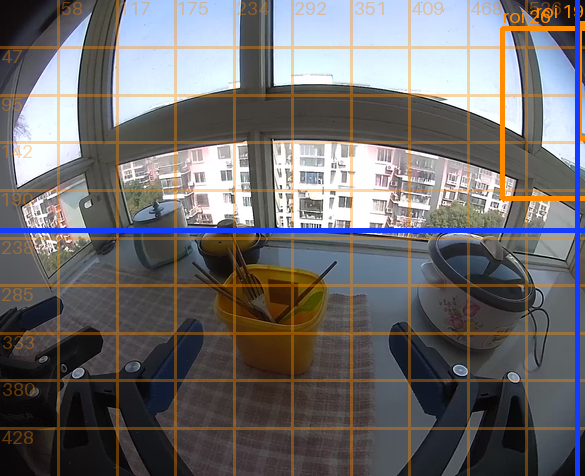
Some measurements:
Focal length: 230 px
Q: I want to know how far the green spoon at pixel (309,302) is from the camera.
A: 12.9 inches
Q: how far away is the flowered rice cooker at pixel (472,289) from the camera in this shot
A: 10.5 inches
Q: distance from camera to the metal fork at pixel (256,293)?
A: 12.9 inches
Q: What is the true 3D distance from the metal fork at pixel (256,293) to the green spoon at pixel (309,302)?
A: 3.1 inches
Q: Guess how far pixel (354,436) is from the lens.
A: 9.0 inches
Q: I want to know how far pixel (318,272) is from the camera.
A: 22.3 inches
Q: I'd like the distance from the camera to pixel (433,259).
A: 13.9 inches
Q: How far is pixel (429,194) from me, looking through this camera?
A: 22.6 inches
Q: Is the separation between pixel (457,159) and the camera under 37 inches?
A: Yes
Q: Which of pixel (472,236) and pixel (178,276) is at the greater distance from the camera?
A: Pixel (178,276)
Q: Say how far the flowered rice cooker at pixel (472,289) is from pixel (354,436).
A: 10.9 inches
